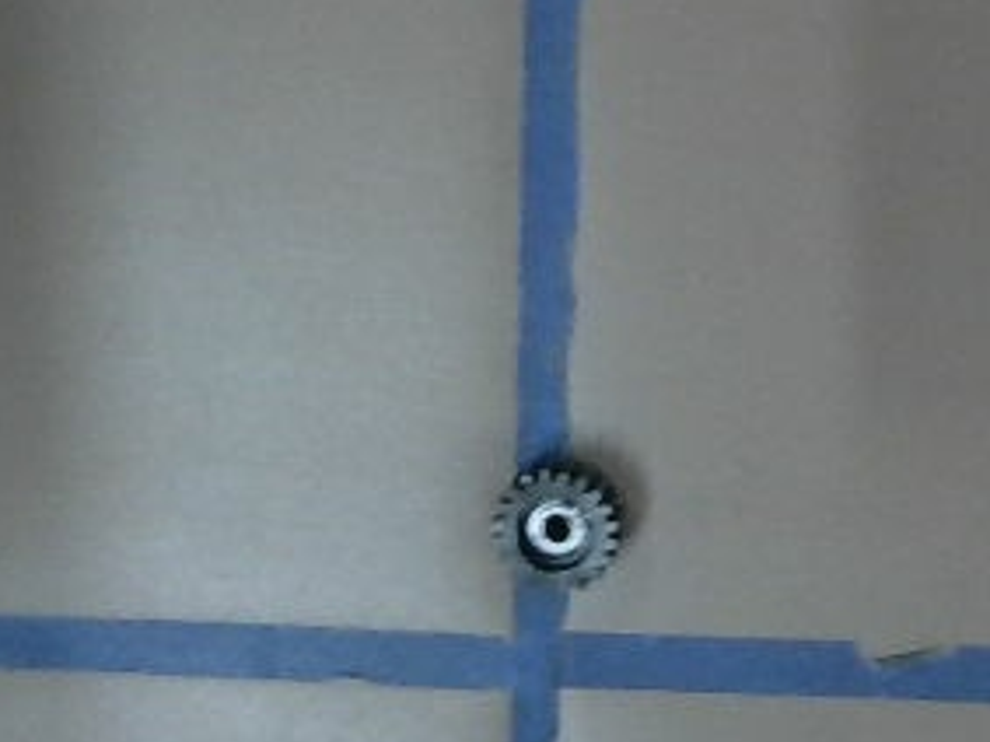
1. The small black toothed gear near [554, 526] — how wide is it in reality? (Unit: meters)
0.022 meters
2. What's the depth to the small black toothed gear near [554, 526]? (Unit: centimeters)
27.7 centimeters
